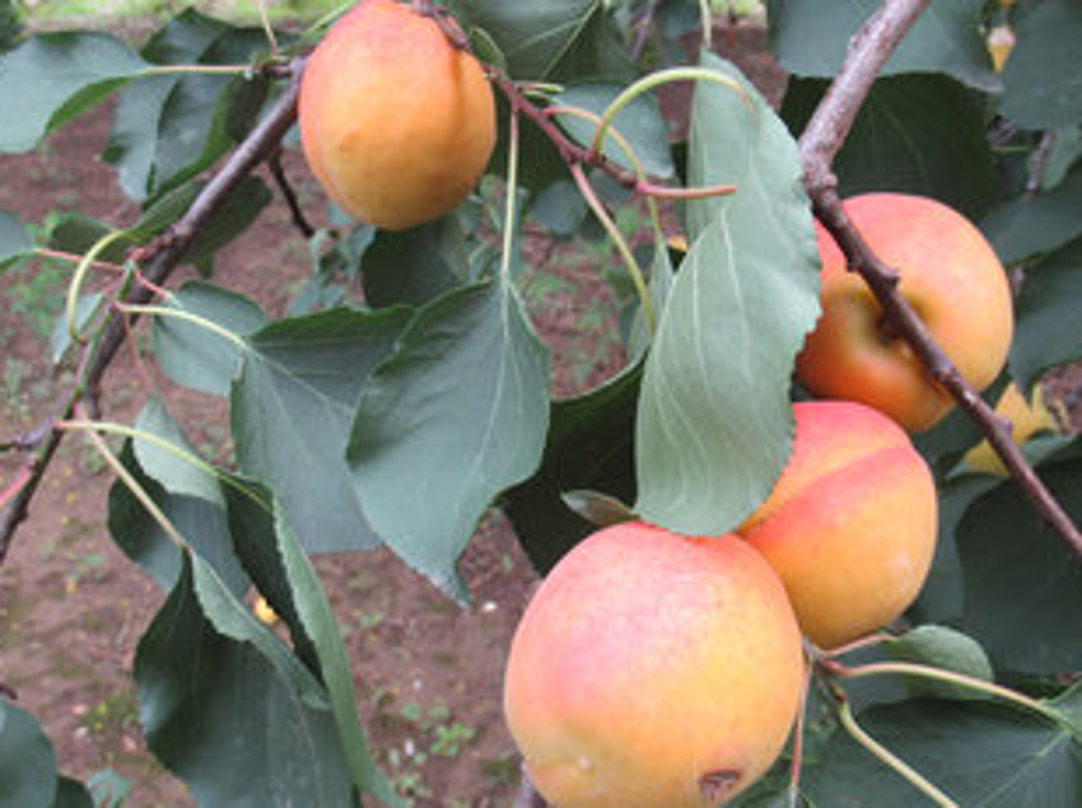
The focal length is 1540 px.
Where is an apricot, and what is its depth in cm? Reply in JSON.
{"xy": [653, 676], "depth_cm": 24.6}
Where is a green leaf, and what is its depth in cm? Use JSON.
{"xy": [730, 323], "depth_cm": 24.7}
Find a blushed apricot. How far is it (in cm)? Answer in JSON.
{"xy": [393, 117], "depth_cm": 34.0}
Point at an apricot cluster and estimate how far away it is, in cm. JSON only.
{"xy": [793, 571], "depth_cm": 27.6}
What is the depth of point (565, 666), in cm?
25.2
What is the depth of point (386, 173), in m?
0.347
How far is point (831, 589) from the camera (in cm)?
27.4
